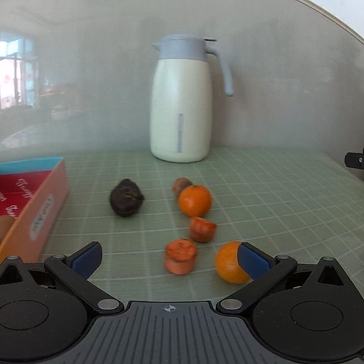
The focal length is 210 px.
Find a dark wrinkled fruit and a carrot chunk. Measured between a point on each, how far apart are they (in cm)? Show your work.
Dark wrinkled fruit: at (126, 197), depth ≈ 25.7 cm
Carrot chunk: at (181, 260), depth ≈ 17.4 cm
Difference across the image ≈ 8.2 cm
Depth difference = 25.7 - 17.4 = 8.3 cm
Total distance = sqrt(difference across the image^2 + depth difference^2) = sqrt(8.2^2 + 8.3^2) = 11.7 cm
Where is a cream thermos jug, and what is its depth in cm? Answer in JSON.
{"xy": [181, 112], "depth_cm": 37.0}
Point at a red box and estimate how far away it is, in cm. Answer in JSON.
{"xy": [16, 207], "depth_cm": 25.8}
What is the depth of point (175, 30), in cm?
39.1
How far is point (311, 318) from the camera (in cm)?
4.5
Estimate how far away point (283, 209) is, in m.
0.279
